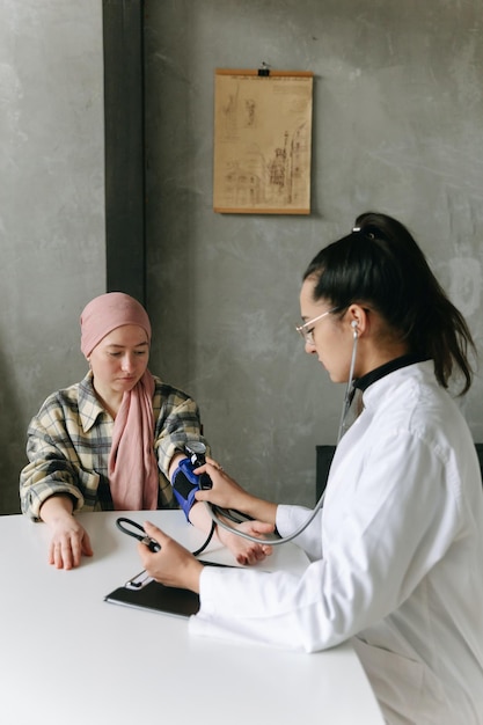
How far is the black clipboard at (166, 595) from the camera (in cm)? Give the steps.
Opposite edges: (113, 590), (232, 567)
Physical span ≈ 19.9 cm
Span in pixels = √((232 - 113)² + (590 - 567)²) = 121 px
Focal length ≈ 770 px
Distance = focal length × physical span / span in pixels = 770 × 19.9 / 121 = 126.6 cm
